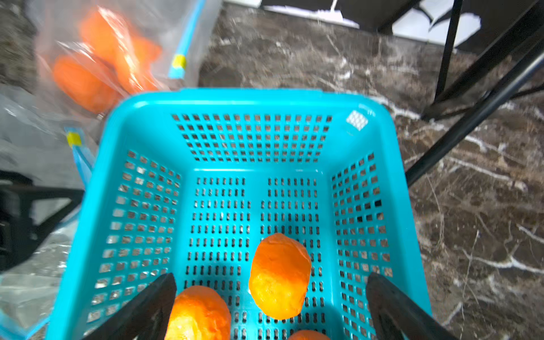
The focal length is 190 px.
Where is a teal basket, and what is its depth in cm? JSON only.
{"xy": [250, 94], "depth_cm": 18.1}
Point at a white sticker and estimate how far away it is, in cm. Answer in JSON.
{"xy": [356, 119], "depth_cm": 18.7}
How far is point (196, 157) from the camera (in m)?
0.258
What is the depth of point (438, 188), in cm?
26.9
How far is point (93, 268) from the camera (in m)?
0.144
